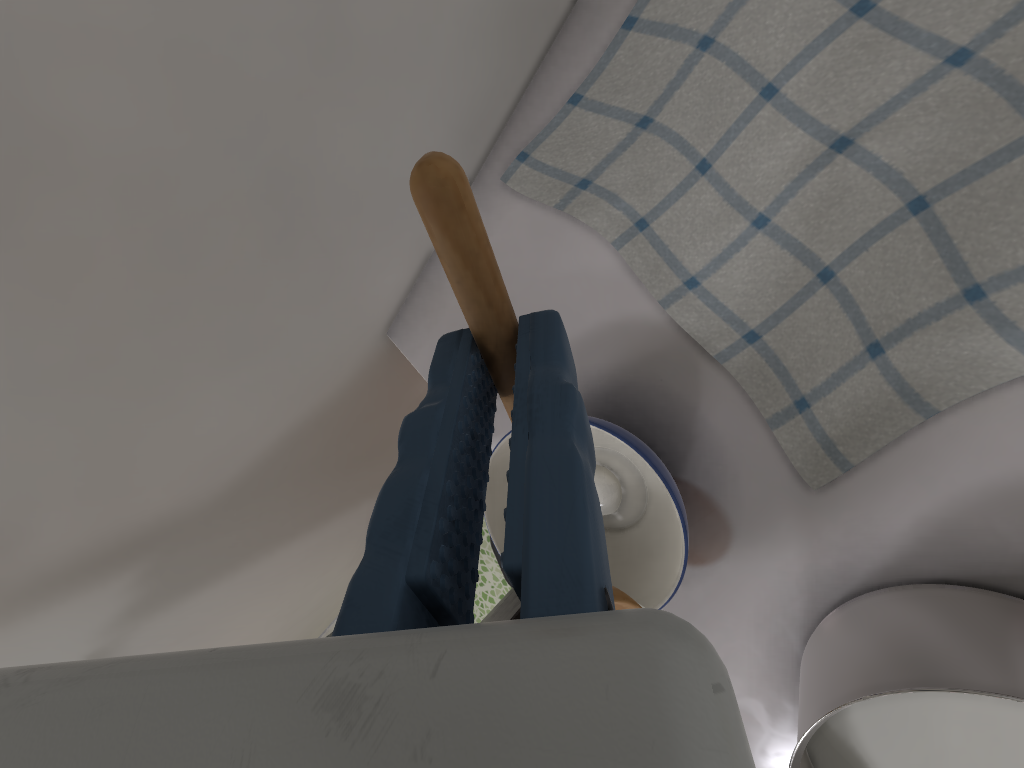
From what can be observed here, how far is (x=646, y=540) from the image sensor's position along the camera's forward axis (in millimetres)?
349

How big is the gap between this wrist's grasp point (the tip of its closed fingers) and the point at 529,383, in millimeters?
34

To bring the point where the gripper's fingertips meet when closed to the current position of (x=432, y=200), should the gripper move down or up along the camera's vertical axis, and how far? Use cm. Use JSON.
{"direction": "up", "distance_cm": 2.8}

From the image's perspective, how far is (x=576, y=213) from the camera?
1.115 feet

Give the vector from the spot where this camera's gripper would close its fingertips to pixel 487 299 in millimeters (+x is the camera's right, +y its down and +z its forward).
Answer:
(-10, -10, -21)

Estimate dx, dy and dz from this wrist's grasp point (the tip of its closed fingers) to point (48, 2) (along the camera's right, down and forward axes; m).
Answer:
(-0.157, -0.115, 0.021)

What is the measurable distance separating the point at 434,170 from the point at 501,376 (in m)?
0.06

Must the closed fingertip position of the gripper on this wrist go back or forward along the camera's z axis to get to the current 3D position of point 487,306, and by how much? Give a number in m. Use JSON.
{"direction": "back", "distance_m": 0.020}

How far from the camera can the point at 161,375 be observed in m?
0.32

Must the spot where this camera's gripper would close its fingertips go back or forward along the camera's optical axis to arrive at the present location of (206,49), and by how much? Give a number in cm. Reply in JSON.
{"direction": "forward", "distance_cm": 6.0}

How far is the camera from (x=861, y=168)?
10.01 inches

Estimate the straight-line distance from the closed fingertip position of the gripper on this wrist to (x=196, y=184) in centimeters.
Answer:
20.8

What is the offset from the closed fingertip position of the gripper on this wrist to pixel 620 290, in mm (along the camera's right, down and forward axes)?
(73, -56, 202)

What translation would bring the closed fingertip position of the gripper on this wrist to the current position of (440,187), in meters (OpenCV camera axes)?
(-0.019, -0.029, -0.040)

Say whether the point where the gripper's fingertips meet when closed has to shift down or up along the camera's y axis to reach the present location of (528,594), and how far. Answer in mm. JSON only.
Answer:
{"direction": "down", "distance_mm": 40}

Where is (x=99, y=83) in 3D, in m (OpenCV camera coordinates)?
(-0.157, -0.115, 0.182)

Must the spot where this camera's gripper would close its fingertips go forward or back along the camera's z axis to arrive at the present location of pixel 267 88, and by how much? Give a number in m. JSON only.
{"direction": "forward", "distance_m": 0.088}

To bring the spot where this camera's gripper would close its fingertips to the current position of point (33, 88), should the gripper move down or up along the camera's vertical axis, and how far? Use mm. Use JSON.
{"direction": "up", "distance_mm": 95}
